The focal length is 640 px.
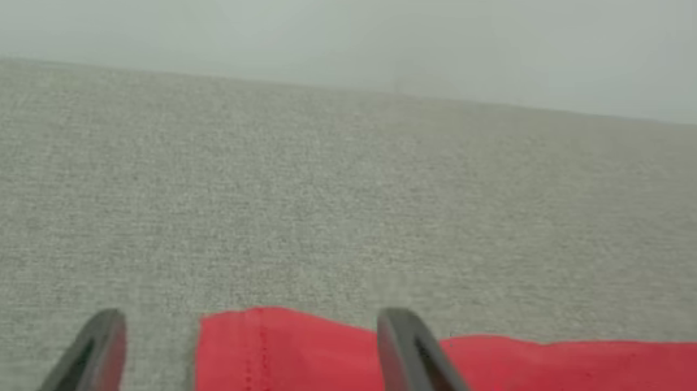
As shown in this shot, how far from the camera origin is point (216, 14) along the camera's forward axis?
0.420 m

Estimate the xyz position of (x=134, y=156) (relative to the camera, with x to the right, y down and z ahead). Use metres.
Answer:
(-0.074, -0.014, 0.217)

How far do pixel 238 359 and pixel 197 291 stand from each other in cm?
3.0

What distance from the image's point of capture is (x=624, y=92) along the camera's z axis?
21.05 inches

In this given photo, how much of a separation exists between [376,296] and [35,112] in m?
0.144

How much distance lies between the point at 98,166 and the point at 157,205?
2.9 cm

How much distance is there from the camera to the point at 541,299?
20.6cm

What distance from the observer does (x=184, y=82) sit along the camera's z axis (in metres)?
0.286

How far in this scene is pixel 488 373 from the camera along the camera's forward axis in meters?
0.170

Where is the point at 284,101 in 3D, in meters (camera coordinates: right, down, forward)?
(-0.029, -0.041, 0.287)

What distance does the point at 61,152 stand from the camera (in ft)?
0.681

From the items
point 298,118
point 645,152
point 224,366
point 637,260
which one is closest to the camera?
point 224,366

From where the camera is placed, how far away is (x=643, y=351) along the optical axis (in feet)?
0.618

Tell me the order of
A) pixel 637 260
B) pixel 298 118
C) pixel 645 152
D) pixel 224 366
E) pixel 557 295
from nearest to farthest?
pixel 224 366 < pixel 557 295 < pixel 637 260 < pixel 298 118 < pixel 645 152

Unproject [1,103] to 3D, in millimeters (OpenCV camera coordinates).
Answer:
(-130, -36, 228)

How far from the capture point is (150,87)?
0.895 feet

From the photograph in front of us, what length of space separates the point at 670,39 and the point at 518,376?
0.421 meters

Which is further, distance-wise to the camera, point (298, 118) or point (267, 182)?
point (298, 118)

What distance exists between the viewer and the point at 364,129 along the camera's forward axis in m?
0.279

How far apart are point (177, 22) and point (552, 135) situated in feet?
0.788

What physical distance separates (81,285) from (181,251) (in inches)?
1.24

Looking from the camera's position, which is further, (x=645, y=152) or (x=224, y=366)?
(x=645, y=152)

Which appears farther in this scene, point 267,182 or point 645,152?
point 645,152
